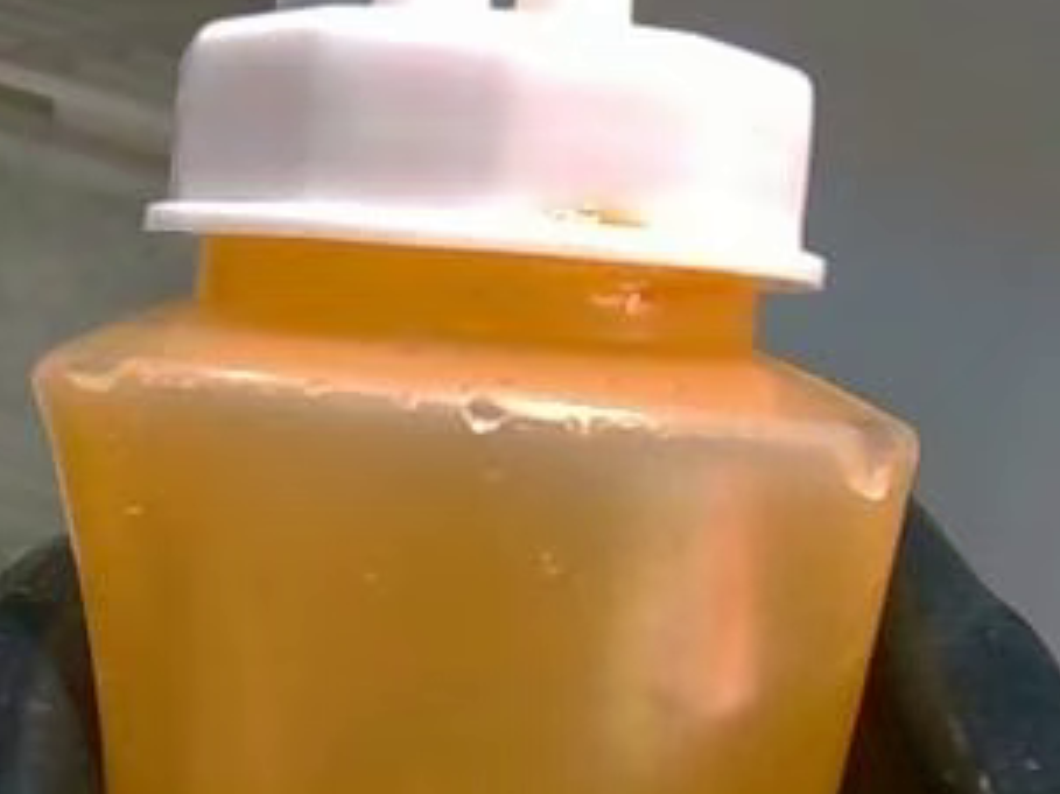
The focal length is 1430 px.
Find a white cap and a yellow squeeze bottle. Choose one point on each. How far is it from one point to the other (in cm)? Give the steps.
White cap: at (550, 124), depth ≈ 6.4 cm
Yellow squeeze bottle: at (481, 568), depth ≈ 6.3 cm
Offset across the image ≈ 2.0 cm
Depth offset = 6.4 - 6.3 = 0.1 cm
Distance = √(offset across the image² + depth offset²) = √(2.0² + 0.1²) = 2.0 cm
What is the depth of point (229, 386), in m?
0.063
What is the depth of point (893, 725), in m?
0.068
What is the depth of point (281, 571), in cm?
6.4
